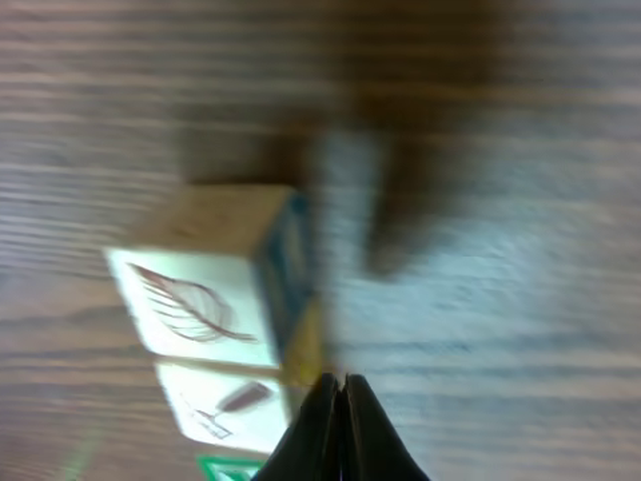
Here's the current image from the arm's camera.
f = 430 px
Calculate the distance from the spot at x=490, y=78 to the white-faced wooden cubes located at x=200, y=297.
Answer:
About 0.069 m.
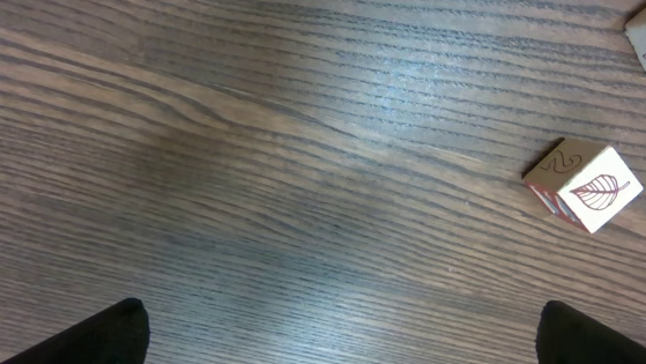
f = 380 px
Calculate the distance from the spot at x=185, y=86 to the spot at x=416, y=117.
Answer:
About 0.110 m.
